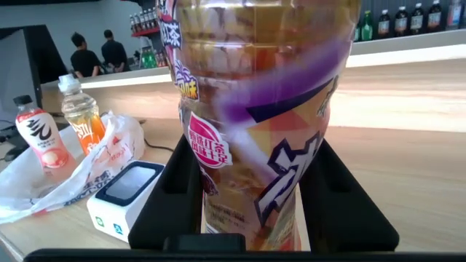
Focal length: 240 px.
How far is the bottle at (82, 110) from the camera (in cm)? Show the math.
Actual size: about 6.9 cm
Edge pixels: (67, 119), (95, 103)
Size in pixels = sqrt((95 - 67)^2 + (119 - 103)^2) = 32 px
Distance = focal length * actual size / size in pixels = 240 * 6.9 / 32 = 51.8 cm
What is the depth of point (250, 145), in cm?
7.0
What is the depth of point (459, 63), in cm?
38.9
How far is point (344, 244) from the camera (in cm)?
6.3
